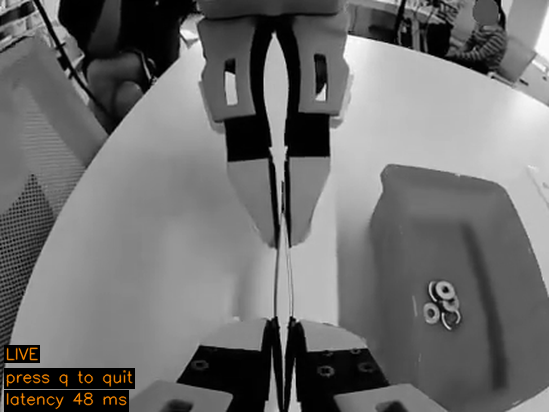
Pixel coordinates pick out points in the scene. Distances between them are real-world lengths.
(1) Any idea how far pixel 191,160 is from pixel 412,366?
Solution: 23.2 centimetres
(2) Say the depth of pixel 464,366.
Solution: 12.8 centimetres
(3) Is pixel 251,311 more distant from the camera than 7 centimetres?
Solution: yep
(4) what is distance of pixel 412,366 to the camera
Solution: 10.5 centimetres
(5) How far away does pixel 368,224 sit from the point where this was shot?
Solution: 20.6 centimetres
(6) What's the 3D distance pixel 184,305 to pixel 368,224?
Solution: 14.8 centimetres
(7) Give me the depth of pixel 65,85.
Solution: 20.5 centimetres
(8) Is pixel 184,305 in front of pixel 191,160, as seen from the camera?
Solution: yep
